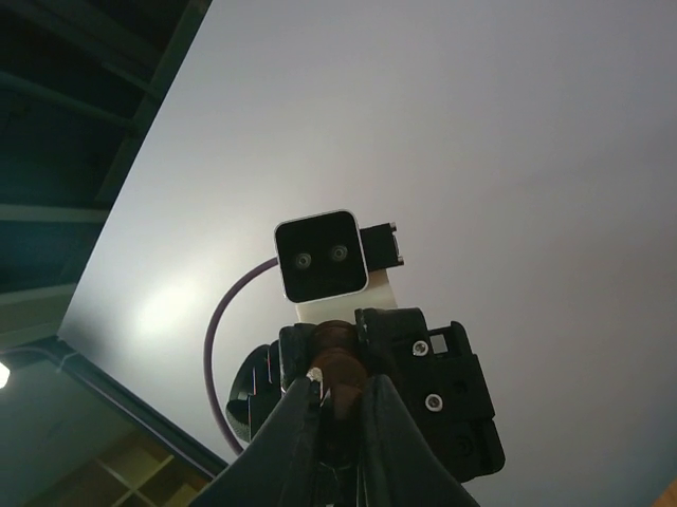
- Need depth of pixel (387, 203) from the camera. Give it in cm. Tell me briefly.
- About 62.7 cm from the camera.
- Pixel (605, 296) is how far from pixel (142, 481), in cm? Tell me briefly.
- Roughly 303.9 cm.
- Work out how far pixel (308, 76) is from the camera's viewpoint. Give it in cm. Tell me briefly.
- Roughly 63.6 cm from the viewpoint.
